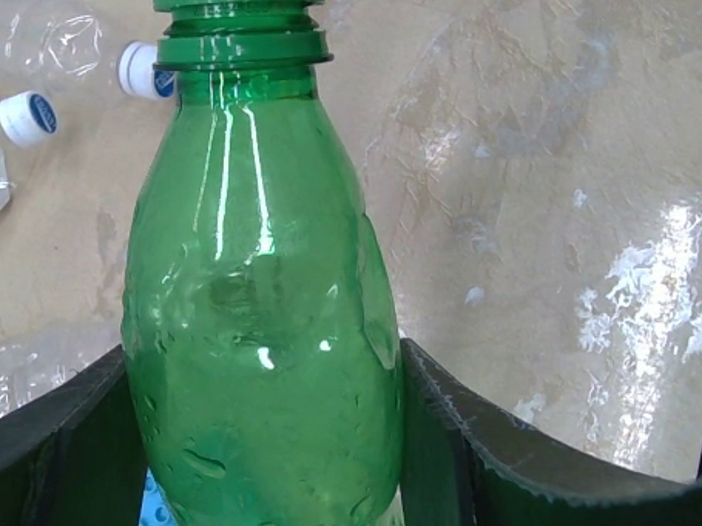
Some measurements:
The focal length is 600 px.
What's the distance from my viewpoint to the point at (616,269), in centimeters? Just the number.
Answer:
29.2
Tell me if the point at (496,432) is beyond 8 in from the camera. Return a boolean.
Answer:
false
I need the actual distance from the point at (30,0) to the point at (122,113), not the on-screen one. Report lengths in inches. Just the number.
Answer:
3.3
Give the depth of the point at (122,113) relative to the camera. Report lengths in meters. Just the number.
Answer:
0.375
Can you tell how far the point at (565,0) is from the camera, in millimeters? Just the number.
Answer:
329
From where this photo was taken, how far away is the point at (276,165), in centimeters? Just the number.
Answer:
9.8
